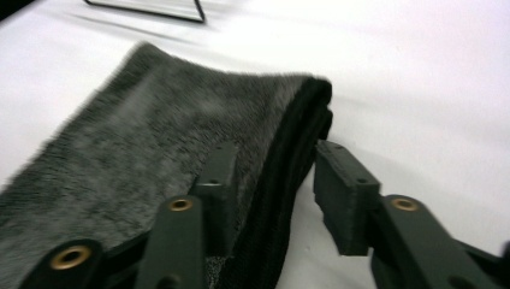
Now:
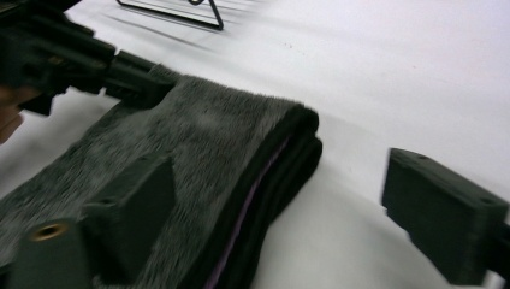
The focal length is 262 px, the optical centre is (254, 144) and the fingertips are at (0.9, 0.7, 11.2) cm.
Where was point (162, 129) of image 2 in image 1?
[164, 118]
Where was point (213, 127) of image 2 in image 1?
[221, 111]
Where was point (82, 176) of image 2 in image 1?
[72, 175]
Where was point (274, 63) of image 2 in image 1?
[264, 51]
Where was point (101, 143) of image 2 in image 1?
[88, 137]
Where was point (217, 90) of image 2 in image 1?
[215, 75]
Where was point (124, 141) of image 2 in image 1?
[119, 133]
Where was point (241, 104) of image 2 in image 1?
[246, 85]
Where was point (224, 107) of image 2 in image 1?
[227, 91]
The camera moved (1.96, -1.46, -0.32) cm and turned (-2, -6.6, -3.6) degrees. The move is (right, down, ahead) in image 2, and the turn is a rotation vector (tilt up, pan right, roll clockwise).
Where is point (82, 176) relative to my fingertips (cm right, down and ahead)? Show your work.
Match in image 1: (72, 175)
Lens distortion: small
Corrected for the turn = (72, 175) rotated by (2, 6.6, 3.6) degrees = (113, 154)
Shift in x = 113 - 82 = 31 px
Pixels from centre = 113 - 254 = -141 px
Depth = (focal length * move right - pixels from centre * move ahead) / shift = (262 * 1.96 - (-141) * (-0.32)) / 31 = (513.52 - 45.12) / 31 = 468.4 / 31 = 15.1 cm
Right of the camera = (x - centre x) * depth / focal length = (82 - 254) * 15.1 / 262 = -9.9 cm
Down from the camera = (y - centre y) * depth / focal length = (176 - 144) * 15.1 / 262 = 1.8 cm
Offset = (right, down, depth) - fingertips = (-9.9, 1.8, 15.1) - (0.9, 0.7, 11.2) = (-10.8, 1.1, 3.9) cm
Between the fingers? no
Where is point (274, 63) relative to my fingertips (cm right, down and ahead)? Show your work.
Match in image 1: (264, 51)
Lens distortion: small
Corrected for the turn = (264, 51) rotated by (2, 6.6, 3.6) degrees = (301, 41)
Shift in x = 301 - 274 = 27 px
Pixels from centre = 301 - 254 = 47 px
Depth = (focal length * move right - pixels from centre * move ahead) / shift = (262 * 1.96 - 47 * (-0.32)) / 27 = (513.52 - (-15.04)) / 27 = 528.56 / 27 = 19.6 cm
Right of the camera = (x - centre x) * depth / focal length = (274 - 254) * 19.6 / 262 = 1.5 cm
Down from the camera = (y - centre y) * depth / focal length = (63 - 144) * 19.6 / 262 = -6.1 cm
Offset = (right, down, depth) - fingertips = (1.5, -6.1, 19.6) - (0.9, 0.7, 11.2) = (0.6, -6.8, 8.4) cm
Between the fingers? no
